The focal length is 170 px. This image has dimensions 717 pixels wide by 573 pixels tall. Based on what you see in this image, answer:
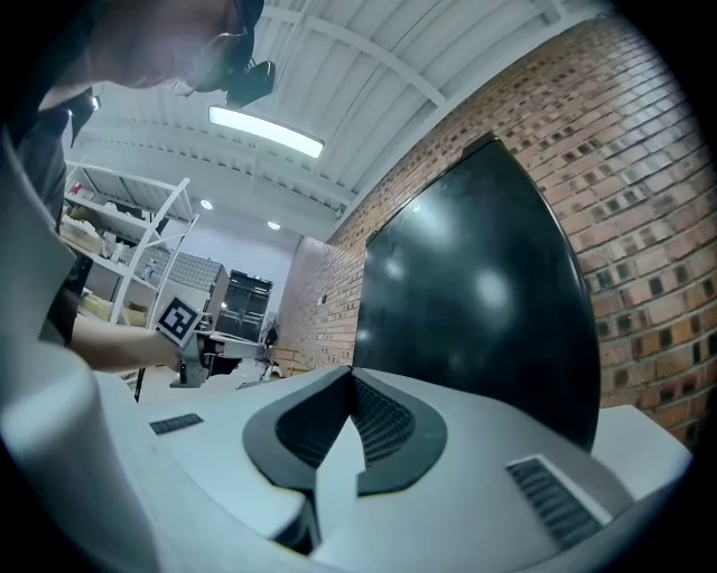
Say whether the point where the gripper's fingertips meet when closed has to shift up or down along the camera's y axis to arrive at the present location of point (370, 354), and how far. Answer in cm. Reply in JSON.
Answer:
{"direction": "down", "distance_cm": 9.0}

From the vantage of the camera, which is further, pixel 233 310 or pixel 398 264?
pixel 233 310

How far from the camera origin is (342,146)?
1617mm

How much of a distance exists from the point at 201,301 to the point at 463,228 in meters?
3.059

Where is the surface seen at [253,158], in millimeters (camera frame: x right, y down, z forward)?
(-1226, -1523, 1598)

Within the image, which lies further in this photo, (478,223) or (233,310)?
(233,310)

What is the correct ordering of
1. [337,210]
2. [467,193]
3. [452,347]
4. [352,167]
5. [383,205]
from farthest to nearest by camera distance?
[337,210] > [352,167] > [383,205] > [467,193] > [452,347]

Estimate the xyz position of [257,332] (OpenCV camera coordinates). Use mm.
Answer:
(-3206, 1638, 5006)

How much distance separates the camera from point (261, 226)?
4708mm

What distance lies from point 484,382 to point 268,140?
8.439ft

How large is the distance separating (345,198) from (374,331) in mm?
2207

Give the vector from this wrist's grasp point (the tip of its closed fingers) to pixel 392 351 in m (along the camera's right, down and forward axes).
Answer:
(0.070, 0.062, 0.161)

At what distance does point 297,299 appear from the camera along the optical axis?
3.266m

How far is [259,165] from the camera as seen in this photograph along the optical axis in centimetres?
168.7

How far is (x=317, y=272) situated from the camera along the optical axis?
2538 mm

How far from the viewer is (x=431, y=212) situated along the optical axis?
10.63 inches

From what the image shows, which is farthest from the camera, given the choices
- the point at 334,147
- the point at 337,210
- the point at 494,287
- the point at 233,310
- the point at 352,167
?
the point at 233,310

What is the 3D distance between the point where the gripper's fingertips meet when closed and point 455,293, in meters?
0.167

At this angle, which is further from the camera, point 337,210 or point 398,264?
point 337,210

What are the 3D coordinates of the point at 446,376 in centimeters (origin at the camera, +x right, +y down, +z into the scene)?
(10.8, 11.0, 17.0)

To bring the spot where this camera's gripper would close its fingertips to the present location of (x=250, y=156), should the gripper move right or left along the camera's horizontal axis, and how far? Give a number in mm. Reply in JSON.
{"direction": "left", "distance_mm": 1264}

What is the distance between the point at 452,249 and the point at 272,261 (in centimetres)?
532.1

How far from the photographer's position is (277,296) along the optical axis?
4.805 m

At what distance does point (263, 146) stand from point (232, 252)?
3639 millimetres

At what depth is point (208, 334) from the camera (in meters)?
0.222

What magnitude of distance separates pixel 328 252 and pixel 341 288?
36.29 inches

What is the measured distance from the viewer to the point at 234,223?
168.03 inches
